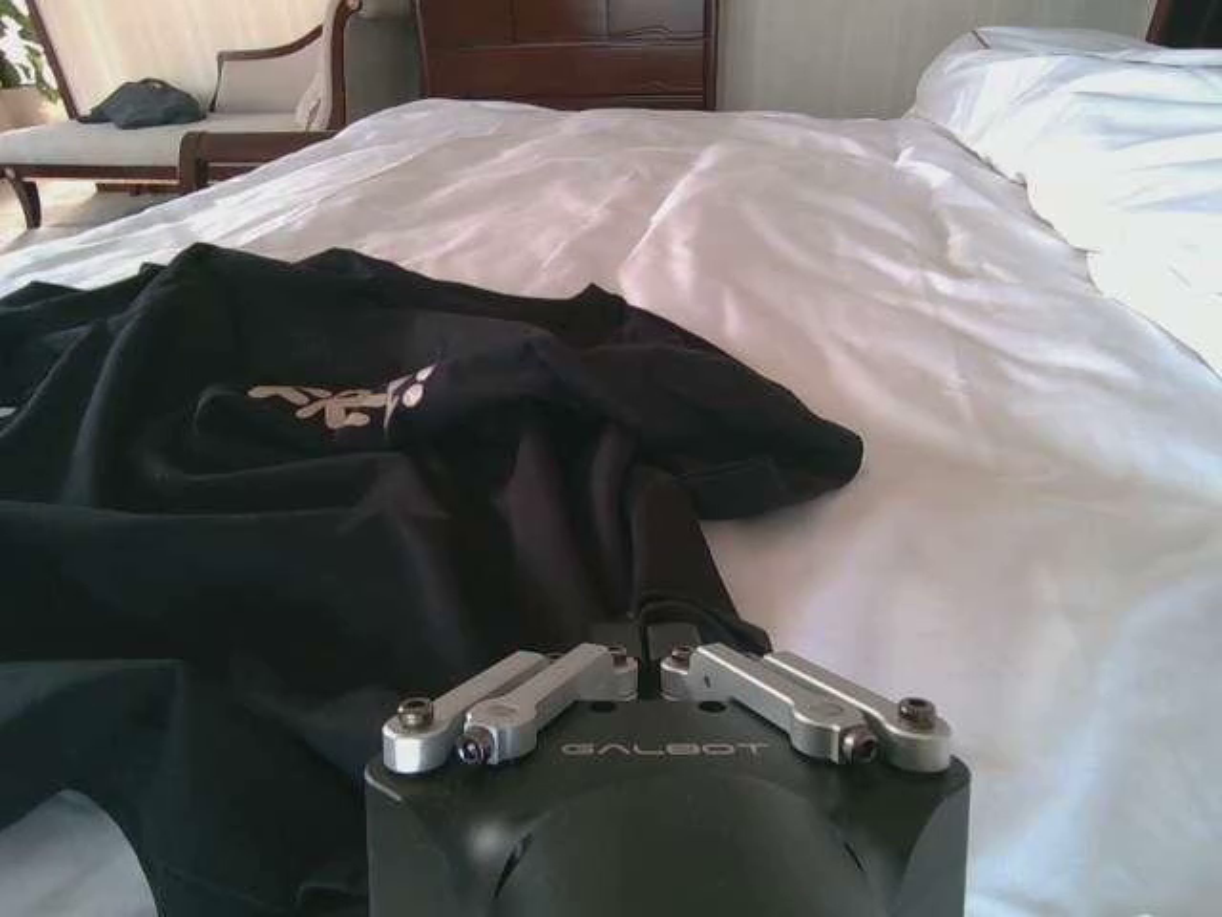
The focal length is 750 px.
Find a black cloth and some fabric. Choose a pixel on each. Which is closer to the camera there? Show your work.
Black cloth: at (146, 104), depth ≈ 305.5 cm
Fabric: at (1104, 123), depth ≈ 67.1 cm
Comparison: 67.1 < 305.5
Answer: fabric
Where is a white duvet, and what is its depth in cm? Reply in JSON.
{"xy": [1016, 564], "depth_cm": 30.0}
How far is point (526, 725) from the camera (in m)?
0.123
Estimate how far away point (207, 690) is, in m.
0.228
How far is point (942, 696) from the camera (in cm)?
24.8
